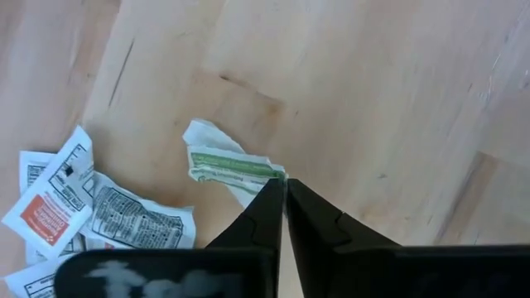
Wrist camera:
### If a banner gradually covered the image from the bottom up, which of the white strip packet located at (30, 282) or the small white packet located at (219, 161) would be hidden first?
the white strip packet

### From the camera's view, which side of the small white packet located at (219, 161) should you push, left or right, to slide it toward the white strip packet located at (30, 282)?
right

### If the picture were reflected across its vertical centre line, is the small white packet located at (219, 161) then to the right or left of the white strip packet located at (30, 282)?
left

